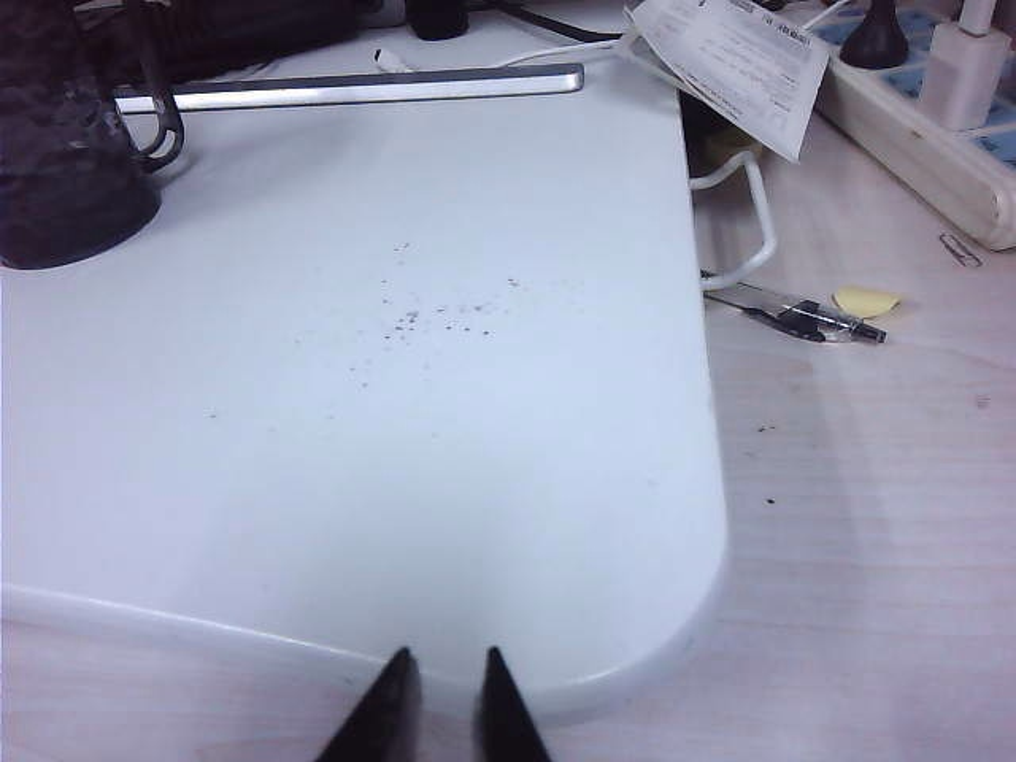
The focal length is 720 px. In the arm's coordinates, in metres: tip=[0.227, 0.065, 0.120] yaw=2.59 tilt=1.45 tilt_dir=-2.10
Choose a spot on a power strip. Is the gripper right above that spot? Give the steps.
Power strip: pixel (937, 129)
Where the gripper would land: below the image
Gap right in the image ≈ 0.199 m
Gap up in the image ≈ 0.303 m
Image right, in the arm's axes = (cos(yaw), sin(yaw)) = (cos(2.59), sin(2.59)) = (-0.852, 0.524)
Image up, in the arm's axes = (-sin(yaw), cos(yaw)) = (-0.524, -0.852)
Move = gap right × image right + gap up × image up = 0.199 × (-0.852, 0.524) + 0.303 × (-0.524, -0.852) = (-0.328, -0.154) m
New position = tip + move = (0.227, 0.065) + (-0.328, -0.154) = (-0.101, -0.089) m
Length of the move = √((-0.328)² + (-0.154)²) = 0.362 m
Lined up (within 0.02 m)? 0.362 ≥ 0.02, so no
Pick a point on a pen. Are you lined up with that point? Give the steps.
Pen: pixel (802, 315)
Where the gripper would land: below the image
Gap right in the image ≈ 0.112 m
Gap up in the image ≈ 0.207 m
Image right, in the arm's axes = (cos(yaw), sin(yaw)) = (cos(2.59), sin(2.59)) = (-0.852, 0.524)
Image up, in the arm's axes = (-sin(yaw), cos(yaw)) = (-0.524, -0.852)
Move = gap right × image right + gap up × image up = 0.112 × (-0.852, 0.524) + 0.207 × (-0.524, -0.852) = (-0.204, -0.118) m
New position = tip + move = (0.227, 0.065) + (-0.204, -0.118) = (0.023, -0.053) m
Length of the move = √((-0.204)² + (-0.118)²) = 0.236 m
Lined up (within 0.02 m)? 0.236 ≥ 0.02, so no
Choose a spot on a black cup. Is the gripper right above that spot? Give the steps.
Black cup: pixel (64, 143)
Where the gripper would land: below the image
Gap right in the image ≈ -0.173 m
Gap up in the image ≈ 0.221 m
Image right, in the arm's axes = (cos(yaw), sin(yaw)) = (cos(2.59), sin(2.59)) = (-0.852, 0.524)
Image up, in the arm's axes = (-sin(yaw), cos(yaw)) = (-0.524, -0.852)
Move = gap right × image right + gap up × image up = -0.173 × (-0.852, 0.524) + 0.221 × (-0.524, -0.852) = (0.032, -0.279) m
New position = tip + move = (0.227, 0.065) + (0.032, -0.279) = (0.259, -0.214) m
Length of the move = √(0.032² + (-0.279)²) = 0.281 m
Lined up (within 0.02 m)? 0.281 ≥ 0.02, so no
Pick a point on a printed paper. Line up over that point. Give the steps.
Printed paper: pixel (731, 48)
Where the gripper would land: below the image
Gap right in the image ≈ 0.109 m
Gap up in the image ≈ 0.358 m
Image right, in the arm's axes = (cos(yaw), sin(yaw)) = (cos(2.59), sin(2.59)) = (-0.852, 0.524)
Image up, in the arm's axes = (-sin(yaw), cos(yaw)) = (-0.524, -0.852)
Move = gap right × image right + gap up × image up = 0.109 × (-0.852, 0.524) + 0.358 × (-0.524, -0.852) = (-0.280, -0.248) m
New position = tip + move = (0.227, 0.065) + (-0.280, -0.248) = (-0.053, -0.183) m
Length of the move = √((-0.280)² + (-0.248)²) = 0.374 m
Already lined up (within 0.02 m)? 0.374 ≥ 0.02, so no
